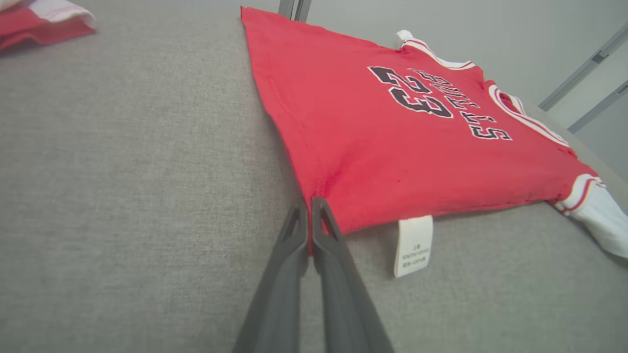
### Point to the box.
no box in view

